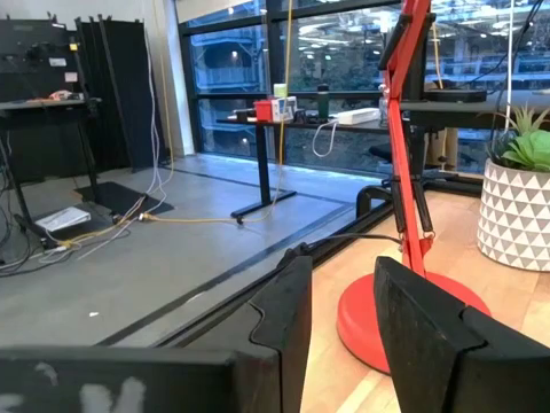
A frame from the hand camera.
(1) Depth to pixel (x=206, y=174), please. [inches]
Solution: 167.5 in
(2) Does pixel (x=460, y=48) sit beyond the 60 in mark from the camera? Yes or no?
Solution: Yes
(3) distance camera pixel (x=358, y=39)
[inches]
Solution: 133.2 in
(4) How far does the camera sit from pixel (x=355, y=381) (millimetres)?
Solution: 296 mm
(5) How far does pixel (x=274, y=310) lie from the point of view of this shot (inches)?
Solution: 2.8 in
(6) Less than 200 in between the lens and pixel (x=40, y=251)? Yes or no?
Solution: Yes
